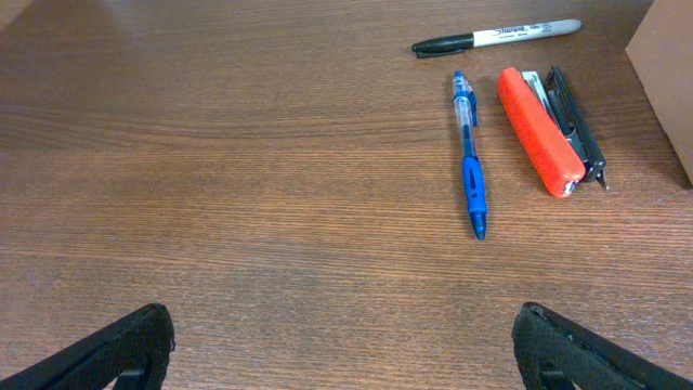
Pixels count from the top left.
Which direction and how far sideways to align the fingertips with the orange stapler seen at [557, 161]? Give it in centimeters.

Right by 12.4 centimeters.

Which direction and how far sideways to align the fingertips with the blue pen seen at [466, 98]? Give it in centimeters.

Right by 8.8 centimeters.

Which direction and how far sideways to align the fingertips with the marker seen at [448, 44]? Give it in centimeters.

Right by 8.6 centimeters.

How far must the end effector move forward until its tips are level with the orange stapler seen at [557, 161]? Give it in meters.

Approx. 0.123 meters.

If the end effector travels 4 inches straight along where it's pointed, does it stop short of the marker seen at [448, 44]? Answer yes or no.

Yes.

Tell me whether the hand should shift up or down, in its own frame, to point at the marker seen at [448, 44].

Up.

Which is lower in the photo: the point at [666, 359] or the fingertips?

The point at [666, 359].

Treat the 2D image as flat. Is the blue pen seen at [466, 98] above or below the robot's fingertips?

Above.

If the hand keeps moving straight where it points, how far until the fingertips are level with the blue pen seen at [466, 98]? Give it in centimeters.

Approx. 19.4 centimeters.

